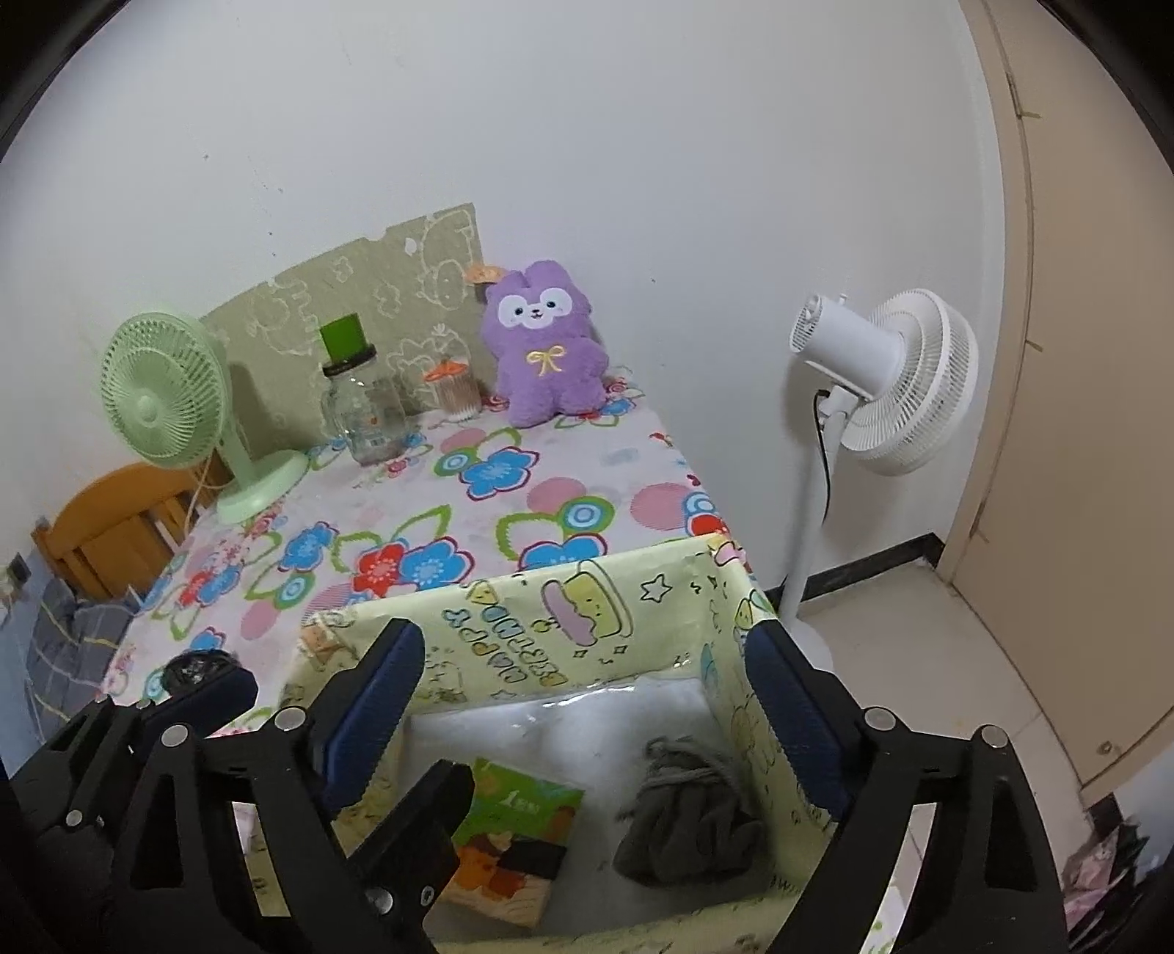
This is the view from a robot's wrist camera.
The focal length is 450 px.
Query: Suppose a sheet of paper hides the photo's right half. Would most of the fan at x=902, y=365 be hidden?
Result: Yes.
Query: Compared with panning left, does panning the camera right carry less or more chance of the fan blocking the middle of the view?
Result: More.
